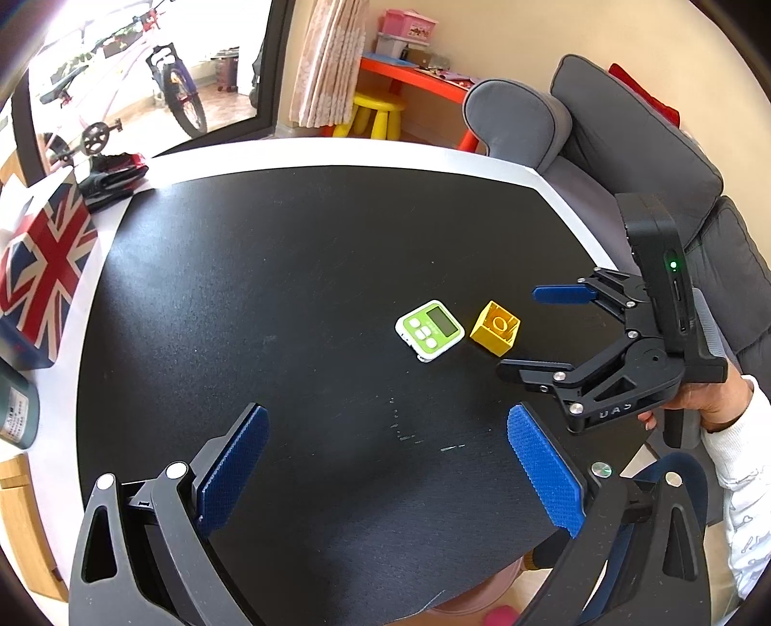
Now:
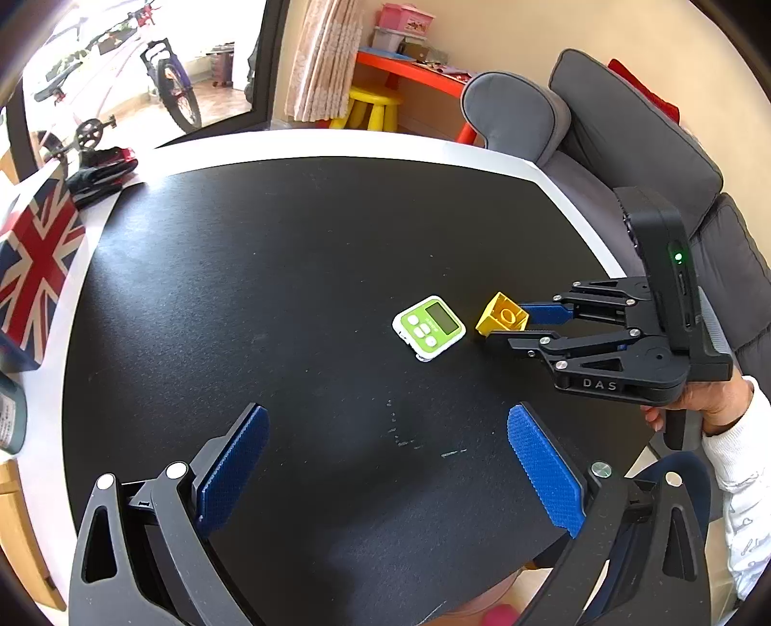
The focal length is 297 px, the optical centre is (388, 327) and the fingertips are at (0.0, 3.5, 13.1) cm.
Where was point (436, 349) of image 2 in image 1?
[437, 350]
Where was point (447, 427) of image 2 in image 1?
[445, 423]
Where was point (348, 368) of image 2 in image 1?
[353, 368]
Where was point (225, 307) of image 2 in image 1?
[237, 310]
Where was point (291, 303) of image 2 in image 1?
[299, 307]
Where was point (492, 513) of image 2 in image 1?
[488, 507]
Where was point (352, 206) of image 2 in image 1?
[357, 214]
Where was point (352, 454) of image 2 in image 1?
[355, 449]
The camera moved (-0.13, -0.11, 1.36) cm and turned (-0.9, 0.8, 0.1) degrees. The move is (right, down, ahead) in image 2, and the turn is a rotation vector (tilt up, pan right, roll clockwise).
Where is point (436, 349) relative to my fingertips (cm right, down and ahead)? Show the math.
In image 1: (437, 350)
Lens distortion: small
With the camera's turn undone = (437, 350) rotated by (0.9, -0.8, -0.1) degrees = (433, 345)
Shift in y = 345 - 349 = -4 px, too small to triangulate
Estimated depth ~ 20.3 cm
Right of the camera = (x - centre x) * depth / focal length = (436 - 388) * 20.3 / 297 = 3.3 cm
Down from the camera = (y - centre y) * depth / focal length = (349 - 327) * 20.3 / 297 = 1.5 cm
From the fingertips = (right, down, depth) - fingertips = (3.3, 1.5, 20.3) - (0.0, 3.5, 13.1) = (3.3, -2.0, 7.2) cm
Between the fingers? no
